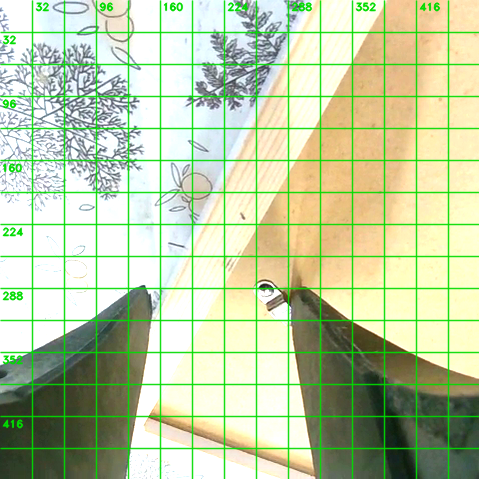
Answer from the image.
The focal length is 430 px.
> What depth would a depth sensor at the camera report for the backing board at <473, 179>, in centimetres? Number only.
12.5
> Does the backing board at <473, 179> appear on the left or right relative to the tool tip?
right
